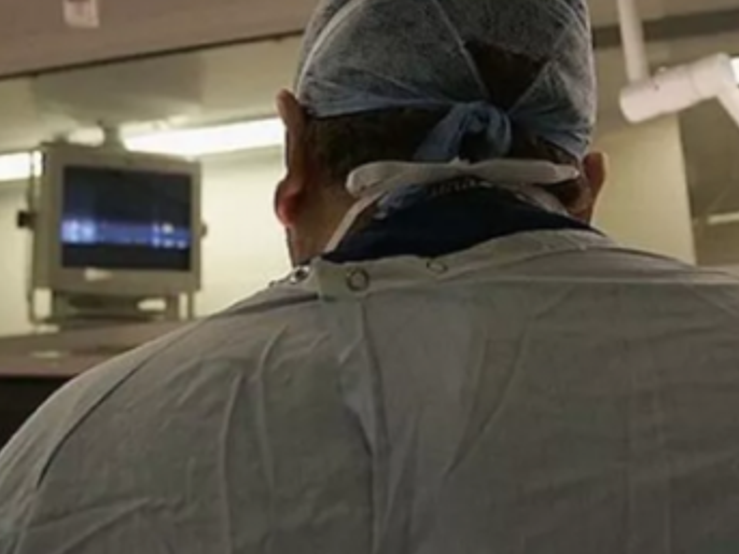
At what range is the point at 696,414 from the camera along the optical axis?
1.94 ft

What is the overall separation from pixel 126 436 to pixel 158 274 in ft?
6.03

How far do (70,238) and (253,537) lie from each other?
6.41 ft

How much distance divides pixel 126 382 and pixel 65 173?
1.88m

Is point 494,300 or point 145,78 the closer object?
point 494,300

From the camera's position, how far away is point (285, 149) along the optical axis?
0.83m

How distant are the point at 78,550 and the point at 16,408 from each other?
1.65 meters

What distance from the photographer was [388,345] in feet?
2.06

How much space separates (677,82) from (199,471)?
1.26 meters

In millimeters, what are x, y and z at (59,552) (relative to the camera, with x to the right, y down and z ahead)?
(-158, 141, 599)

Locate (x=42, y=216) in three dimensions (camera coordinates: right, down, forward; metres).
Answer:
(-0.67, -0.12, 2.46)

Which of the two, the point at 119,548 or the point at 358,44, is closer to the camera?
the point at 119,548

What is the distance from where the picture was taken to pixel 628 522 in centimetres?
56

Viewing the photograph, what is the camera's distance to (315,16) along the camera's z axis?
878 mm

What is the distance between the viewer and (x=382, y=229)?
2.29 feet

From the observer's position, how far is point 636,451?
578 millimetres

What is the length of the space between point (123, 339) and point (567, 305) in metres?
1.87

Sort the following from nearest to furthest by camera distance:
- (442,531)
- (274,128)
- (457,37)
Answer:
(442,531), (457,37), (274,128)

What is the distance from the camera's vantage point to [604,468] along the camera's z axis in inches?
22.6

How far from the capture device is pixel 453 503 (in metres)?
0.56

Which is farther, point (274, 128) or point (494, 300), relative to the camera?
point (274, 128)

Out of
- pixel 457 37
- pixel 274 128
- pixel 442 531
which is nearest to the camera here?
pixel 442 531

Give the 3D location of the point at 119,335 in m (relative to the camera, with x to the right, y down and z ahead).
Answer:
(-0.51, 0.12, 2.42)
